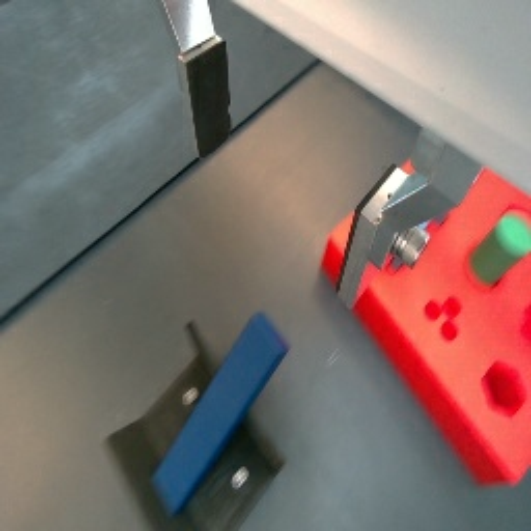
Would the long dark blue bar @ column 258, row 351 make it through a 0.64 inches-wide passage? Return a boolean.
false

How far away from the viewer does the long dark blue bar @ column 258, row 351 sit? A rough figure will do. Write numbers in words.
ten inches

